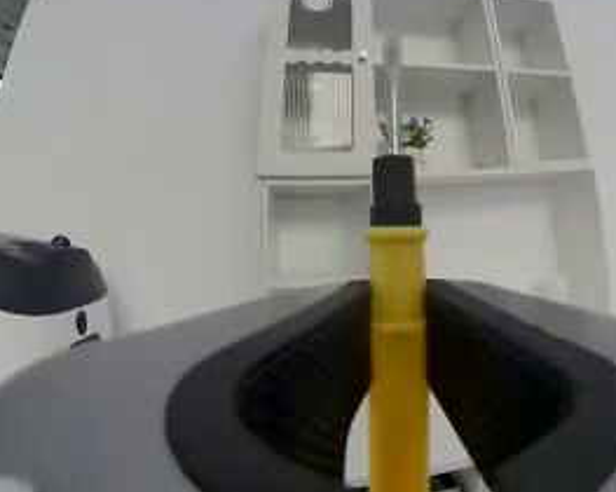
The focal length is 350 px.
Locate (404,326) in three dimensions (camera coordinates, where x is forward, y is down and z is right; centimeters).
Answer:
(11.3, 2.6, 2.9)

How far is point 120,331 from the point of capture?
1.158 m

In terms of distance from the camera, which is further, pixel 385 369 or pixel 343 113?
pixel 343 113

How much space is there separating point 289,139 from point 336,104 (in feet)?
0.492

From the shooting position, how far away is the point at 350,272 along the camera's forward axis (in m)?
1.126

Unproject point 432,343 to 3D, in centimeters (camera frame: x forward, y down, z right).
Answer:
(11.2, 3.2, 3.7)

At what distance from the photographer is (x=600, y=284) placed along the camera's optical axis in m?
0.898

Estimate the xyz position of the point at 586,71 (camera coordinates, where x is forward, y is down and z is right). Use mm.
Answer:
(1057, -663, 1172)

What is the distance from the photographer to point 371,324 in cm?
11.7

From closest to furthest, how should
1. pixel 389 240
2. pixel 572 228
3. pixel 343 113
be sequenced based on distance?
pixel 389 240, pixel 343 113, pixel 572 228

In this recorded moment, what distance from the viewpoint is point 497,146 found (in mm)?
913

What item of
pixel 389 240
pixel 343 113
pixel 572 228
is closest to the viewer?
pixel 389 240

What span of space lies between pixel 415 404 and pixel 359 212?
3.329 feet

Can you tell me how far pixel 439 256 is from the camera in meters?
1.108

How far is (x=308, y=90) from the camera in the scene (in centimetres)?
84.7

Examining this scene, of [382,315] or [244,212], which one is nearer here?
[382,315]

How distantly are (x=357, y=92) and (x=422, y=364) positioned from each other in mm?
845

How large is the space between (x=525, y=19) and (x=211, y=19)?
118.4 centimetres

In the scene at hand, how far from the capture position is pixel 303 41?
2.768 feet

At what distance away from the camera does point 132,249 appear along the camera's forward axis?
44.95 inches

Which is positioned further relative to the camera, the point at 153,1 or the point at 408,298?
the point at 153,1

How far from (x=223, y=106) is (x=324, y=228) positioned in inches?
19.97

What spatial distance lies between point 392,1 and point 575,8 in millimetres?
989
